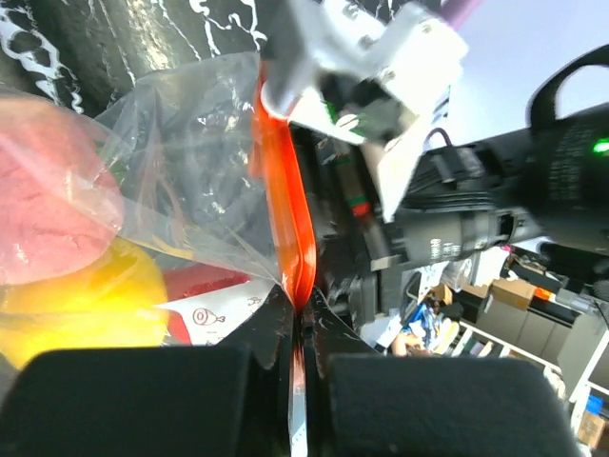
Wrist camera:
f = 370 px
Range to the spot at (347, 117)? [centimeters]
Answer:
approximately 11.9 centimeters
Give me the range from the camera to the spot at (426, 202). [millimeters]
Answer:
approximately 175 millimeters
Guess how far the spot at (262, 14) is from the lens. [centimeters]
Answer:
approximately 33.2 centimeters
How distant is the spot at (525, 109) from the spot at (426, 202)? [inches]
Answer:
approximately 23.5 inches
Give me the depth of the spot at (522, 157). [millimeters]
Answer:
approximately 175 millimeters
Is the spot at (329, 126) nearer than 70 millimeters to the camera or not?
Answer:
no
